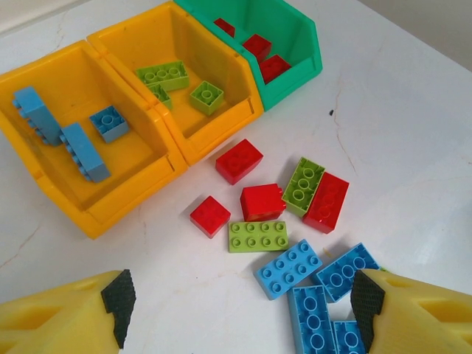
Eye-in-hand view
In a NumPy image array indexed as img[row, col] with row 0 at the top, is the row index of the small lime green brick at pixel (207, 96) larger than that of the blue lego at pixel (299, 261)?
no
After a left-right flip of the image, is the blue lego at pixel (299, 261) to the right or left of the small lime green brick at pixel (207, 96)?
left
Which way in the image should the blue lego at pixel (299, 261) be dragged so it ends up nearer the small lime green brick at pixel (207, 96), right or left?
left
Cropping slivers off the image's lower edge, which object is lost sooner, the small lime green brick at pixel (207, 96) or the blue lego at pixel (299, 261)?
the blue lego
